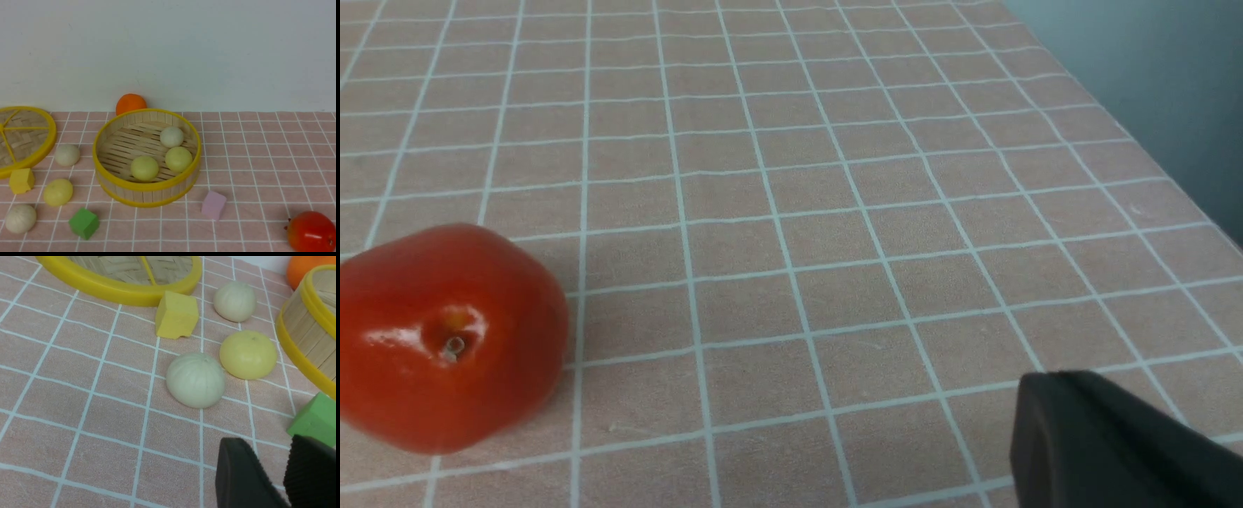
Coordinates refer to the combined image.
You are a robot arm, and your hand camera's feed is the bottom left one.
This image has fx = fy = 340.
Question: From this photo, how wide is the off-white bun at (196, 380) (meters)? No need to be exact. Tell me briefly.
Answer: Close to 0.05 m.

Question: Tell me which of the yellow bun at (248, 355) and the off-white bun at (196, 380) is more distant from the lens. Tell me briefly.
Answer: The yellow bun lies farther out.

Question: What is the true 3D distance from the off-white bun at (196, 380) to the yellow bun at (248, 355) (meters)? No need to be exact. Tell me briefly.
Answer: My estimate is 0.08 m.

